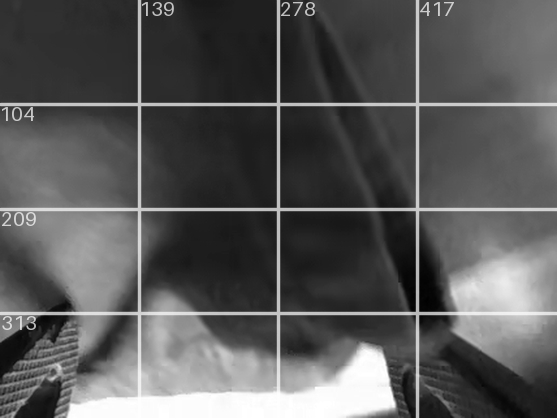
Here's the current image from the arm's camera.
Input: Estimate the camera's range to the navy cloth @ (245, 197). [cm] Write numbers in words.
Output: seven centimetres
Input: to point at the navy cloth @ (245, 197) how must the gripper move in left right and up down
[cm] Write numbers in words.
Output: right: zero centimetres; up: four centimetres
